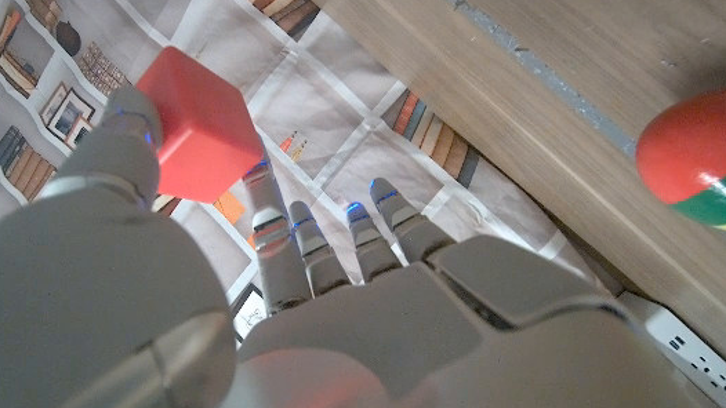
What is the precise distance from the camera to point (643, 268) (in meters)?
0.41

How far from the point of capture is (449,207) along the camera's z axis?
0.50 m

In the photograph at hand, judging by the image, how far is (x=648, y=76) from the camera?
201 mm

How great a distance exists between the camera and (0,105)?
0.60 m

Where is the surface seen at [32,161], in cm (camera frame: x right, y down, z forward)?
(-71.6, -8.5, 59.3)

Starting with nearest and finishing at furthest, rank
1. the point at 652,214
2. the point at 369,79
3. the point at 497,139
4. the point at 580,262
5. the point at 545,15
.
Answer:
the point at 545,15 → the point at 652,214 → the point at 497,139 → the point at 580,262 → the point at 369,79

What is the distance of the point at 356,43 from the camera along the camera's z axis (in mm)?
535

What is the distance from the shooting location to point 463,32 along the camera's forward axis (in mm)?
294

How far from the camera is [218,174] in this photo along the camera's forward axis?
0.417 ft

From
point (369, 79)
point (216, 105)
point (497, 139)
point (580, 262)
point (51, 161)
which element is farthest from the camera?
point (51, 161)

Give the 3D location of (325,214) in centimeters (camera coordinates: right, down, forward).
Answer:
(-6.8, 1.7, 52.5)

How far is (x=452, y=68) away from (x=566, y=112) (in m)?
0.13

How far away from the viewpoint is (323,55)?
53.9cm

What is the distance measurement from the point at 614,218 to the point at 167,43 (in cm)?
74.0

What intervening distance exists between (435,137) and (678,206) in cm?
36.5

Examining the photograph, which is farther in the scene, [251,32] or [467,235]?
[251,32]

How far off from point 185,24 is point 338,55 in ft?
1.00

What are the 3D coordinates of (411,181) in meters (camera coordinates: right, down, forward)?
(0.075, -0.033, 0.510)

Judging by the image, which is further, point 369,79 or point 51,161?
point 51,161

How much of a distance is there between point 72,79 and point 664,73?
88.0 centimetres

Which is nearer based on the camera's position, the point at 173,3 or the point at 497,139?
the point at 497,139

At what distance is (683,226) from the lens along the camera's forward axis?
28.8 cm
